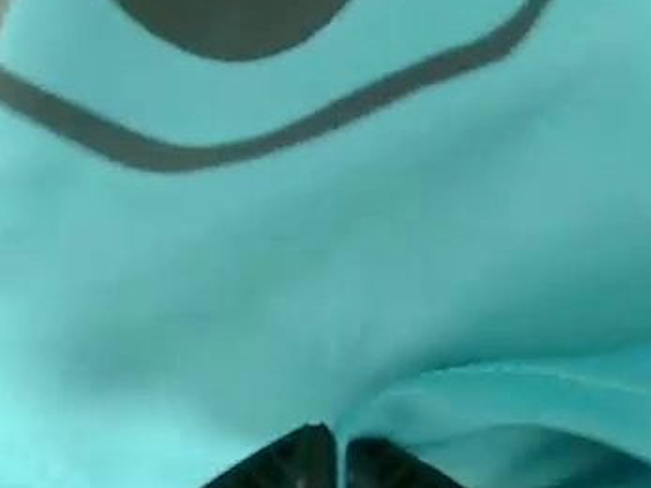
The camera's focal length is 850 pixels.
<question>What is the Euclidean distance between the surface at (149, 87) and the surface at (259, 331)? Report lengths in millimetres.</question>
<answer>Just about 36 mm.</answer>
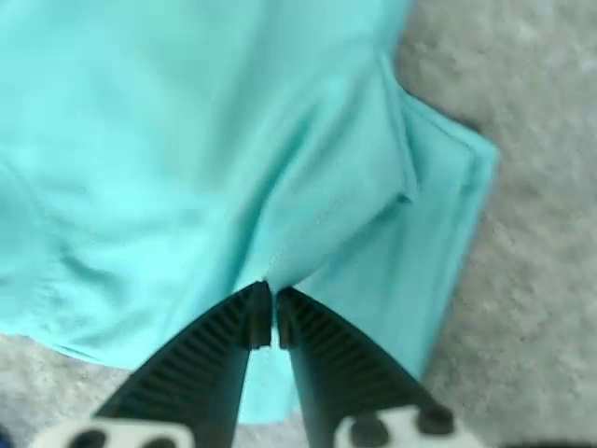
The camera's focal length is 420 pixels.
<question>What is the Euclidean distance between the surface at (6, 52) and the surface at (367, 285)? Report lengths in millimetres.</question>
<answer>Just about 151 mm.</answer>
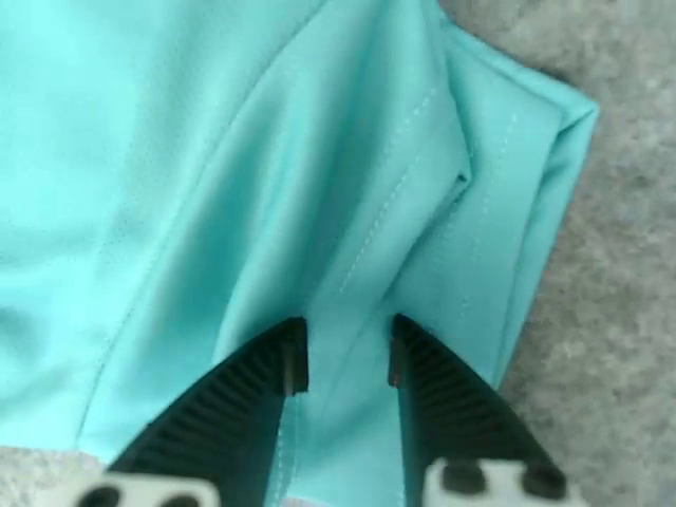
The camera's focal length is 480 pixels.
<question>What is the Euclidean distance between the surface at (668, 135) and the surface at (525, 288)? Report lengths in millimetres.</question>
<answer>Just about 45 mm.</answer>
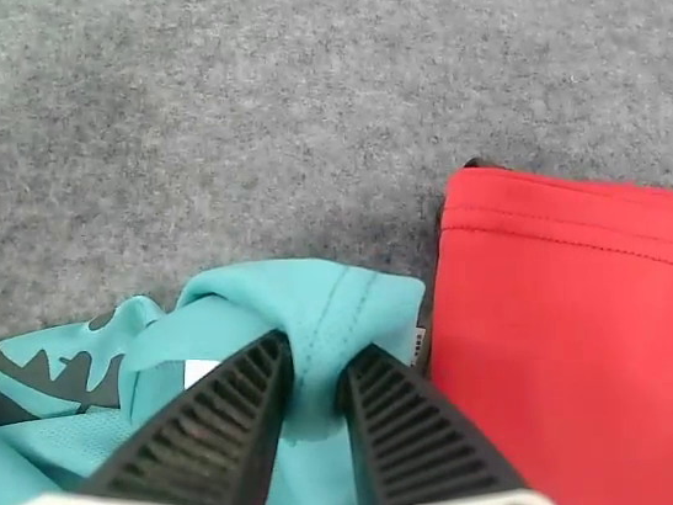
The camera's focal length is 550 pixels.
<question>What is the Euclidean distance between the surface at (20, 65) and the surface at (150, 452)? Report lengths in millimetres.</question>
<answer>Just about 223 mm.</answer>
